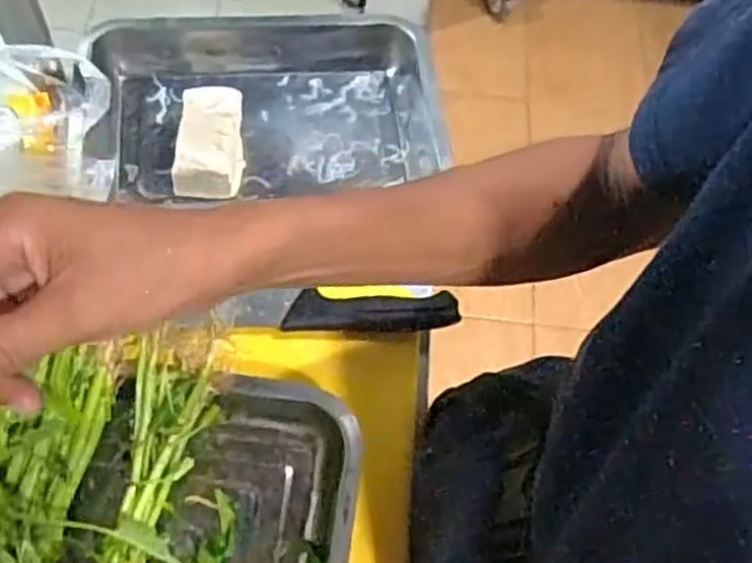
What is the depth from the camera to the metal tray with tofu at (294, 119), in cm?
66.1
